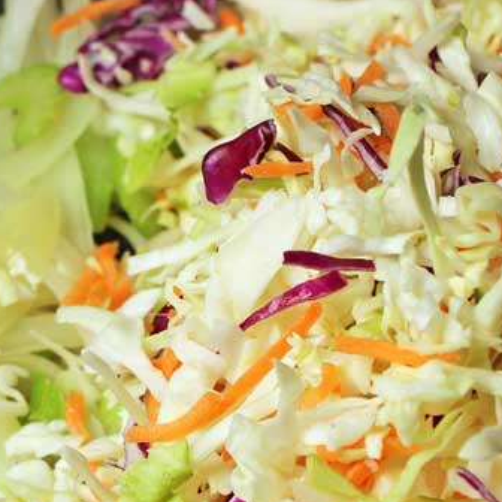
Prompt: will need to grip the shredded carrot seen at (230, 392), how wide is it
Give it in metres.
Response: 0.004 metres

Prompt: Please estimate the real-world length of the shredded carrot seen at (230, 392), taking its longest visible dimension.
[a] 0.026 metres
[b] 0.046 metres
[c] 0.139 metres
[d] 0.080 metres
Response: b

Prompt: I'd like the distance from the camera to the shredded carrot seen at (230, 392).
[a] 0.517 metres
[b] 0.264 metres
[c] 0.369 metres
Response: a

